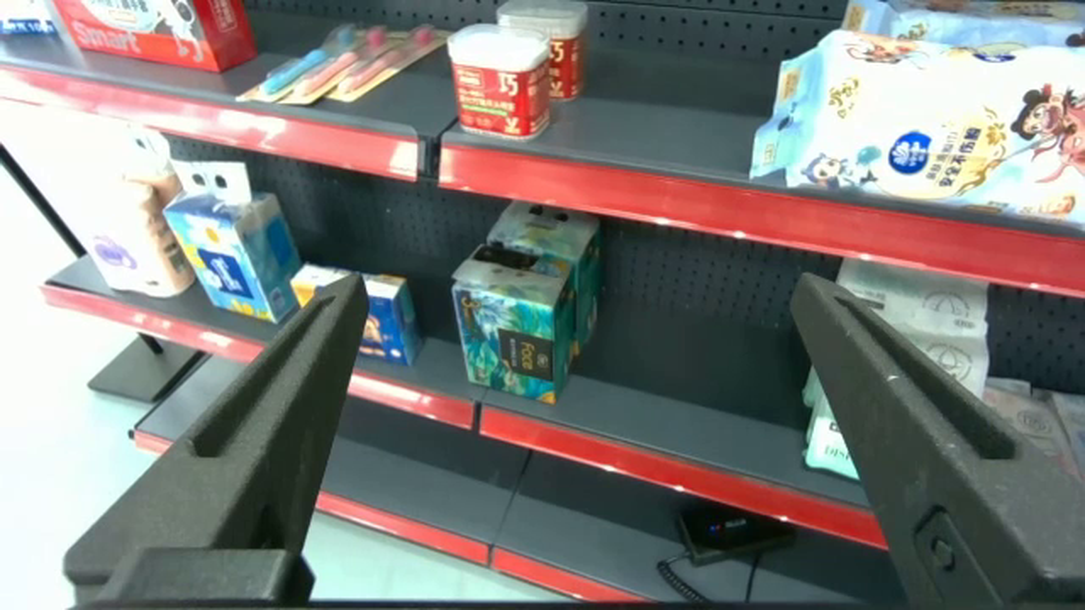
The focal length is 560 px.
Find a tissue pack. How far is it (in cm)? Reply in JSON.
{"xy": [936, 124], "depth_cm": 37.9}
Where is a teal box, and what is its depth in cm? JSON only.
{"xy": [514, 287], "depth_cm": 65.2}
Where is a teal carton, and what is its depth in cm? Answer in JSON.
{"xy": [536, 229], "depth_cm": 73.5}
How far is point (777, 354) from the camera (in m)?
0.827
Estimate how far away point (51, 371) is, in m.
1.243
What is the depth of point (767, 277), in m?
0.818
